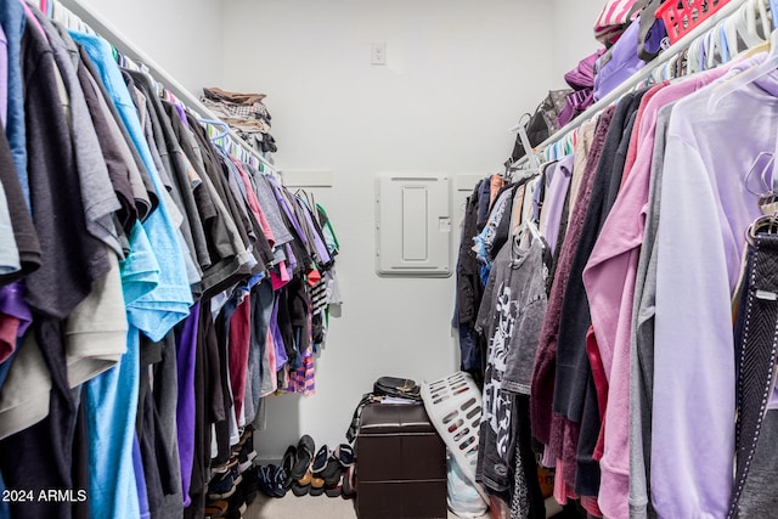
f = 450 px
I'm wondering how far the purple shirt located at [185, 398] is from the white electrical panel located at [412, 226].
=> Around 1.57 m
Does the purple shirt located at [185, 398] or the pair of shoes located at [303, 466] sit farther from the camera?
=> The pair of shoes
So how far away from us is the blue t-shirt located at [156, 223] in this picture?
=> Around 0.79 m
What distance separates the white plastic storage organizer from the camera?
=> Around 1.89 m
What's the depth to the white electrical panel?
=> Around 2.36 m
